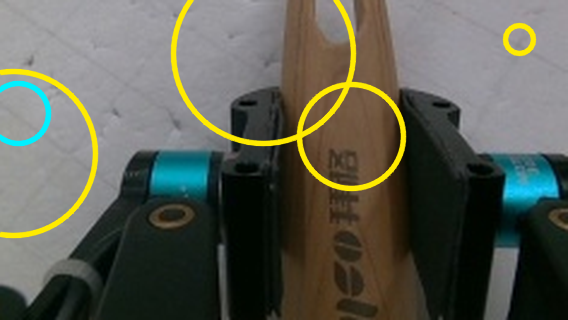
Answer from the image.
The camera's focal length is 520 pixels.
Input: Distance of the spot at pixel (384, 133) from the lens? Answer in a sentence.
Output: The spot at pixel (384, 133) sits about 7.9 centimeters away.
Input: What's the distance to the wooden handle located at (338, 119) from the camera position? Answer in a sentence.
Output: The wooden handle located at (338, 119) sits about 7.9 centimeters away.
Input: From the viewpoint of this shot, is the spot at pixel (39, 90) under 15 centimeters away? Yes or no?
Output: yes
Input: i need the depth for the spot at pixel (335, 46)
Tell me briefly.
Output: Roughly 8.2 centimeters.
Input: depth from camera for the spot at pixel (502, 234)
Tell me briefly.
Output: About 7.4 centimeters from the camera.
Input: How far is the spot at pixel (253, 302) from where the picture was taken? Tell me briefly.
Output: About 7.6 centimeters from the camera.
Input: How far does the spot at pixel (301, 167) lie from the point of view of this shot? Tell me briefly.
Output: Maybe 8.0 centimeters.
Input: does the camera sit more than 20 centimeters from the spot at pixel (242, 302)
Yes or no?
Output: no
